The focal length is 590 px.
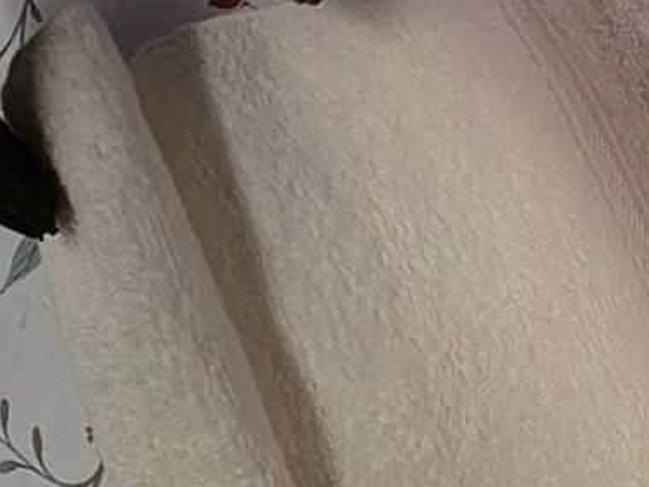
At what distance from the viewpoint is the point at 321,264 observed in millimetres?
102

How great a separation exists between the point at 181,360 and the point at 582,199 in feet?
0.25

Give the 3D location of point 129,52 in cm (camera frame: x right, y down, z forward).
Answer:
(-4.7, -4.7, 13.2)

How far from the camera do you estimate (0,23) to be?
0.14 metres

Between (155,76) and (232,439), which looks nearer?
(232,439)

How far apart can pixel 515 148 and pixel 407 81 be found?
0.95 inches

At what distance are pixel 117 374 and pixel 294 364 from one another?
30mm

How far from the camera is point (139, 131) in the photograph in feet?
0.33

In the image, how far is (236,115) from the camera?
111 millimetres

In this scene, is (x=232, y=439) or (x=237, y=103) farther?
(x=237, y=103)

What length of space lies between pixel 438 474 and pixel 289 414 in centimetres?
2.7

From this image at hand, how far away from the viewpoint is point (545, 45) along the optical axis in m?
0.11

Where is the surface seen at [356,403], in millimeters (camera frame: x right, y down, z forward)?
(5, 27, 95)

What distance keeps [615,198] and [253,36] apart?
7.8 cm

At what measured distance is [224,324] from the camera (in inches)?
3.83

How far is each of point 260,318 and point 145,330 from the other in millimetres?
20

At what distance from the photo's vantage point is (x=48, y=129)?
9.7 centimetres

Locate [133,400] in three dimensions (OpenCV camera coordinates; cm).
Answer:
(-3.2, 2.6, 9.2)

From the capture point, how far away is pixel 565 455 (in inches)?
3.53

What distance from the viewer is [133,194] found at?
96 millimetres

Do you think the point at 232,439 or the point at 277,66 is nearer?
the point at 232,439
